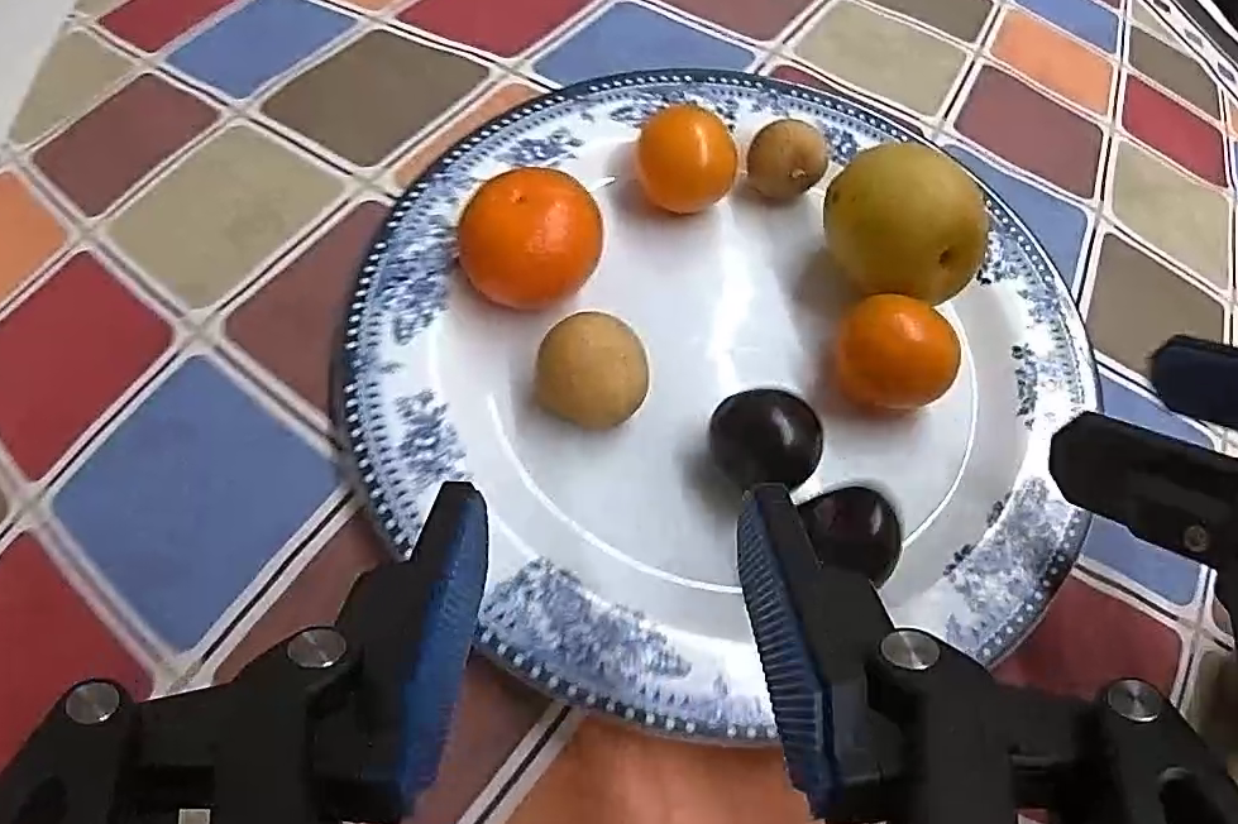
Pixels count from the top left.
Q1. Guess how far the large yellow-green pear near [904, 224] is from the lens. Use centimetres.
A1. 20.0 centimetres

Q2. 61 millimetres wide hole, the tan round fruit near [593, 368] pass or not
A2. yes

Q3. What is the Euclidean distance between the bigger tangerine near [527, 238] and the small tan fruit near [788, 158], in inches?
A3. 3.6 inches

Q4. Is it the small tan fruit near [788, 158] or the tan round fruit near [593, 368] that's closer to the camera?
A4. the tan round fruit

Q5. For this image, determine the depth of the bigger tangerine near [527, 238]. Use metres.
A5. 0.198 metres

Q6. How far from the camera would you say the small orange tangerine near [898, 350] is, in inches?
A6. 7.4 inches

